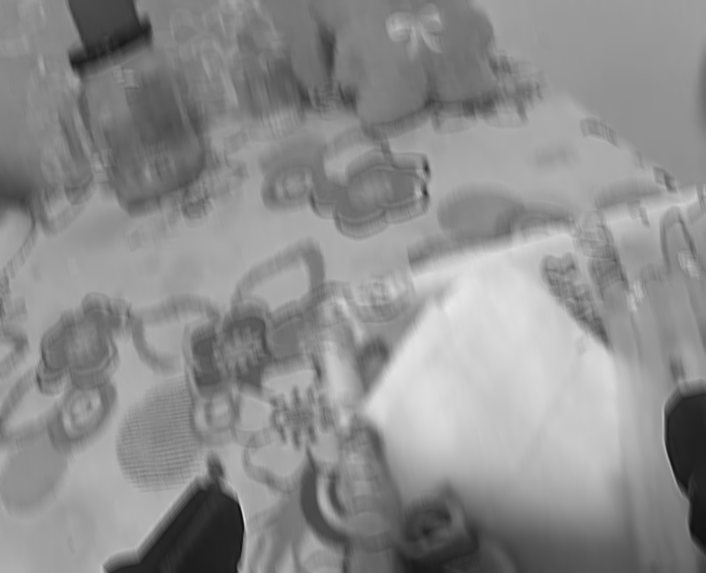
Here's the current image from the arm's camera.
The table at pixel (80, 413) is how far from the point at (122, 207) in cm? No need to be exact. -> Around 24 cm
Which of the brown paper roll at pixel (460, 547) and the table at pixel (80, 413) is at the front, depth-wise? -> The brown paper roll
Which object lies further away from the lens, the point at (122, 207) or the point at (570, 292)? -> The point at (122, 207)
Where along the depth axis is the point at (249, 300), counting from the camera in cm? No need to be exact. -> Around 38 cm
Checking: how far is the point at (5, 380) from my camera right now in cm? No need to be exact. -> Around 39 cm
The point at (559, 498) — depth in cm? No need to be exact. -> Around 15 cm
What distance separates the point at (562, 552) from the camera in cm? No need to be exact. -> Around 15 cm
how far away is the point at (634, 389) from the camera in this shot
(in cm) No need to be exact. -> Around 16 cm
